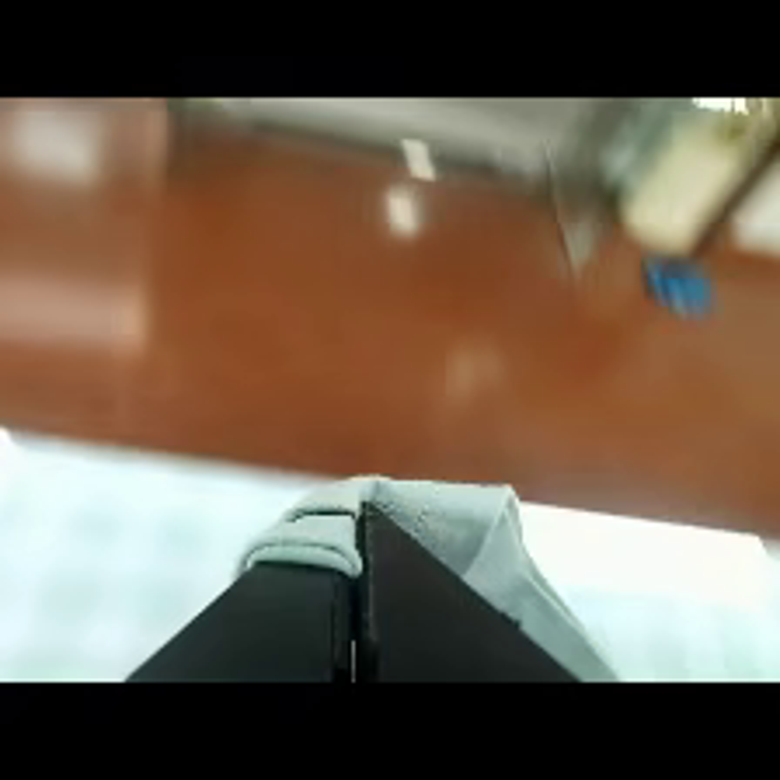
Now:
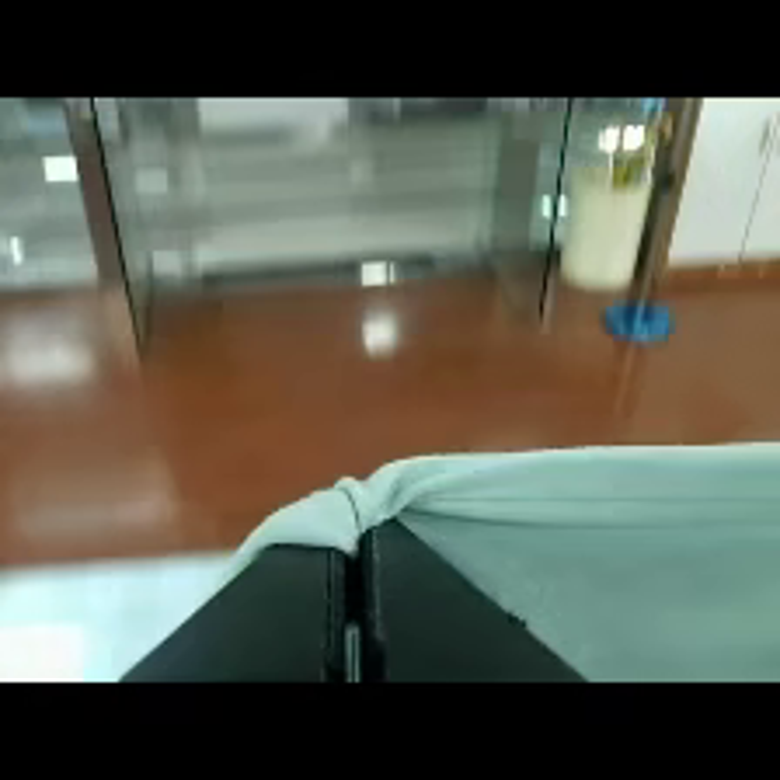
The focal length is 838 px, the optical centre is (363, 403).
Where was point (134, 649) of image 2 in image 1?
[59, 547]
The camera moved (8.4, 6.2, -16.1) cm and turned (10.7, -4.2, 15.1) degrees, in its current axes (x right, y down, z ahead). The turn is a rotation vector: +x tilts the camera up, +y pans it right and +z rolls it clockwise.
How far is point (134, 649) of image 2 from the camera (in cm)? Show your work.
In image 1: (59, 547)
Lens distortion: small
Corrected for the turn = (59, 547) rotated by (-10.7, 4.2, -15.1) degrees = (181, 779)
Shift in y = 779 - 649 = 130 px
Pixels from centre = 779 - 403 = 376 px
Depth = (focal length * move down - pixels from centre * move ahead) / shift = (838 * 6.2 - 376 * (-16.1)) / 130 = (5195.6 - (-6053.6)) / 130 = 11249.2 / 130 = 86.5 cm
